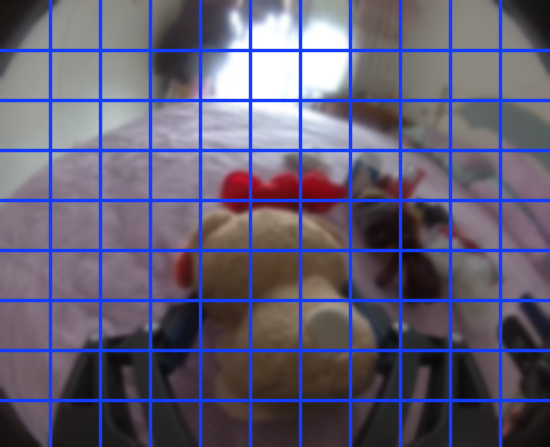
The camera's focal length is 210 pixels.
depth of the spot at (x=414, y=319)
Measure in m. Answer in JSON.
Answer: {"value_m": 0.136}
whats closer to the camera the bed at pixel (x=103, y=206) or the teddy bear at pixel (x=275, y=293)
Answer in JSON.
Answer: {"value": "teddy bear"}
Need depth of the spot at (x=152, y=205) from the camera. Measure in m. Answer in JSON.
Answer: {"value_m": 0.180}
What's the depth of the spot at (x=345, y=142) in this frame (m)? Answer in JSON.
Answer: {"value_m": 0.590}
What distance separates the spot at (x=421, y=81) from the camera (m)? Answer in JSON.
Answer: {"value_m": 1.437}
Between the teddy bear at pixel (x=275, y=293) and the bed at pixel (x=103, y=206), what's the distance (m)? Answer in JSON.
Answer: {"value_m": 0.200}
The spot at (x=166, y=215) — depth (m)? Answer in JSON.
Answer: {"value_m": 0.176}
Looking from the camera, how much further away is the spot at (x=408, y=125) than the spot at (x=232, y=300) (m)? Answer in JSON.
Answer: {"value_m": 1.661}
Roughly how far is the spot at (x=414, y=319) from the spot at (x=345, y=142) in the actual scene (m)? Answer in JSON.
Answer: {"value_m": 0.579}
